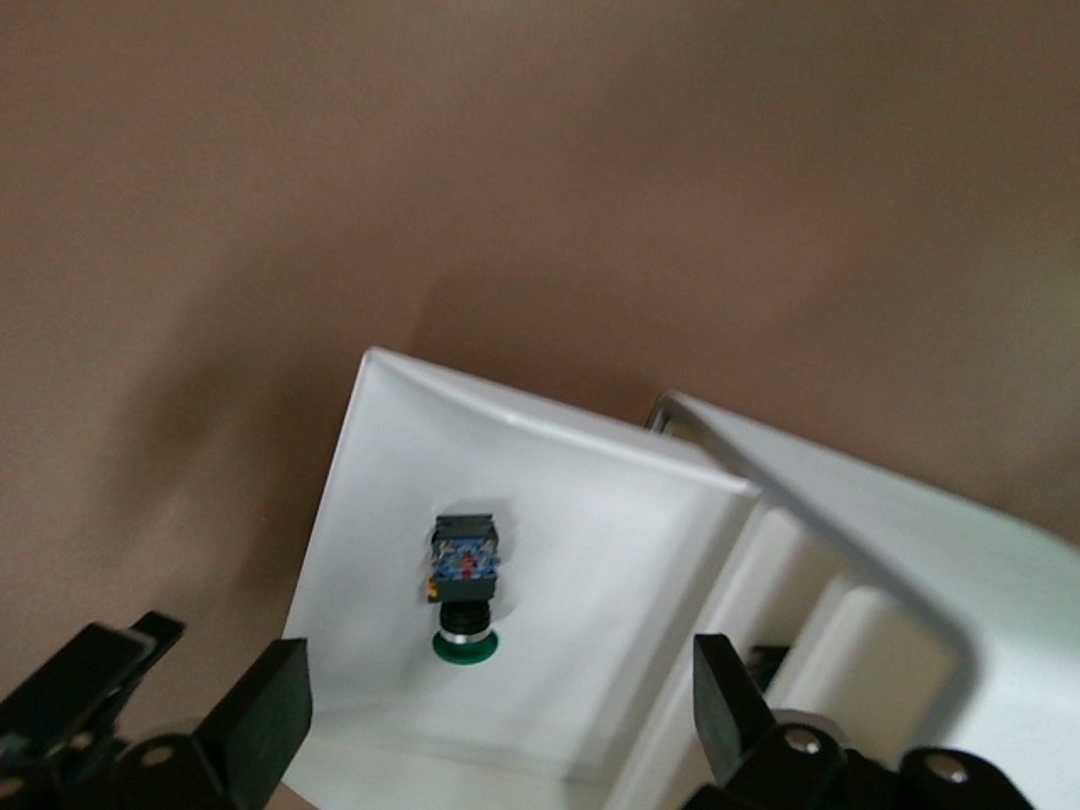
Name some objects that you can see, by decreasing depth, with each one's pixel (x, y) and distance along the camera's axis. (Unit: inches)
white plastic tray: [616, 537], 15.4 in
white plastic container: [910, 613], 8.3 in
white plastic tray: [945, 620], 7.7 in

